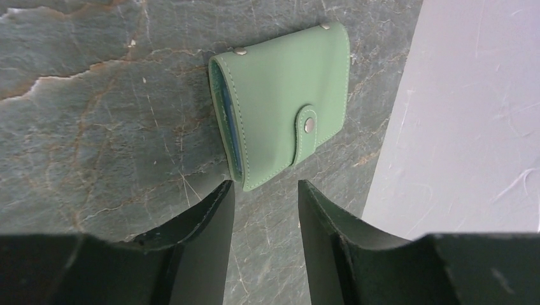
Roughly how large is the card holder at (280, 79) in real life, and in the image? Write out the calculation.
True size ≈ 7.7 cm
Opposite edges: (271, 40), (304, 158)
Size in the image = √((304 - 271)² + (158 - 40)²) = 123 px
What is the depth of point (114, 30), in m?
0.100
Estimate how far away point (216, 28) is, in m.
0.131
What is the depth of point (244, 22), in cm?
14.1
